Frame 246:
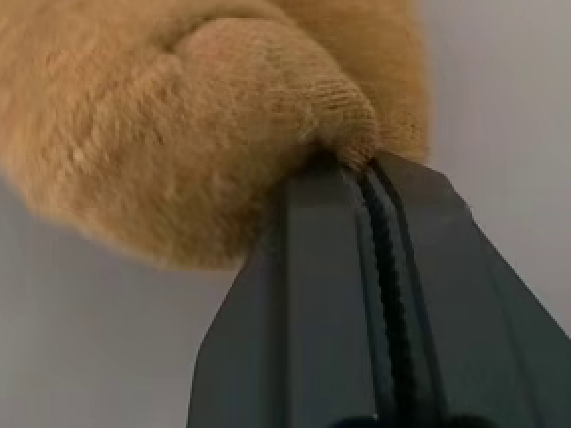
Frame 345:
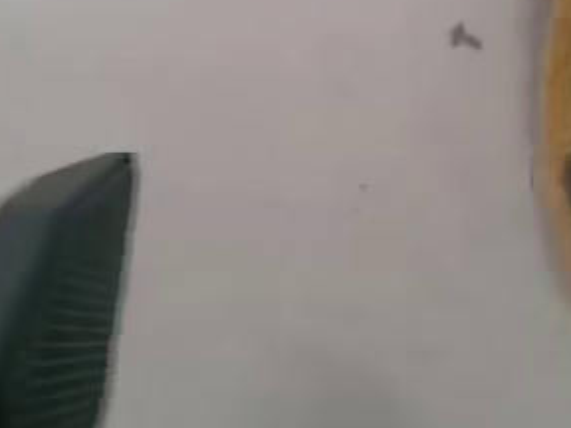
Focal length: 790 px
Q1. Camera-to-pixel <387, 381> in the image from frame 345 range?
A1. 0.137 metres

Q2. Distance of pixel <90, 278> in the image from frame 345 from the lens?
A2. 0.083 metres

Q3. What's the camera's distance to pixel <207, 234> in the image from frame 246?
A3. 0.088 metres

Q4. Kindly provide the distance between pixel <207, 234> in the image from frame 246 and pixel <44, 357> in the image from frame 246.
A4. 0.027 metres

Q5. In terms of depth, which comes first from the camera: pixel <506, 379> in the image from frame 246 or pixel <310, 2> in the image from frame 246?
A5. pixel <506, 379> in the image from frame 246

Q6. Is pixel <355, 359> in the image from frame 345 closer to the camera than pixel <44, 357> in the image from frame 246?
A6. no

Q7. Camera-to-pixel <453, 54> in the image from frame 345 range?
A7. 0.179 metres

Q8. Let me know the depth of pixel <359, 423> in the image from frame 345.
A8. 0.133 metres

